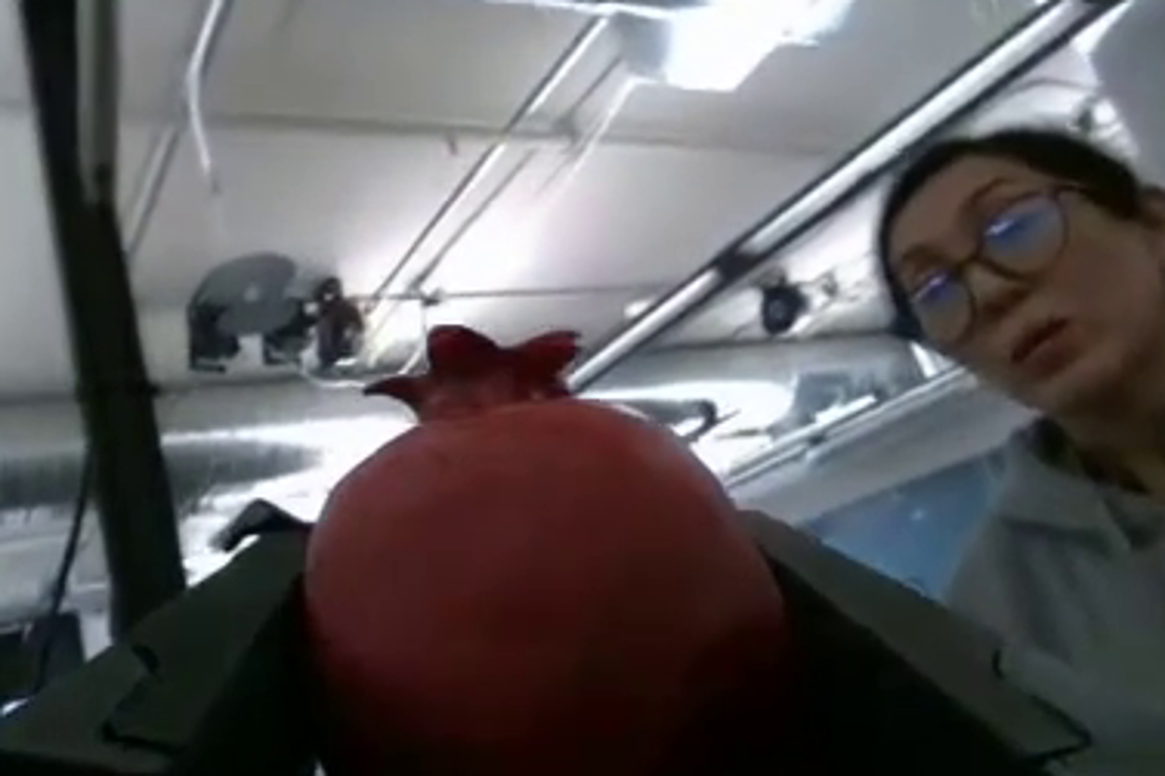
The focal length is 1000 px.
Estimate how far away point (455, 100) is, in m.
3.252
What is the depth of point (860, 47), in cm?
359.9
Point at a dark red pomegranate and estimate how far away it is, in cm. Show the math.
Pixel: (545, 607)
Edges: (310, 622), (783, 622)
Apparent size = 783 - 310 = 473 px
True size ≈ 4.0 cm
Depth = focal length × true size / apparent size = 1000 × 4.0 / 473 = 8.5 cm
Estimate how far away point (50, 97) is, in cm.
63.6
